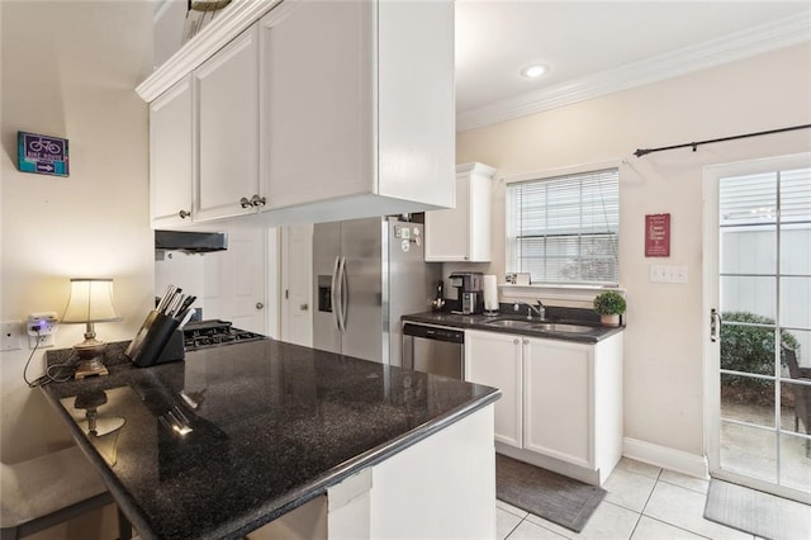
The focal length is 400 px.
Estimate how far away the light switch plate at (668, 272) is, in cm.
268.4
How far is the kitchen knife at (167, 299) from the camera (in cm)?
174.6
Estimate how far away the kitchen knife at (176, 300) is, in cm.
171.3
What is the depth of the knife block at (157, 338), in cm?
169.1
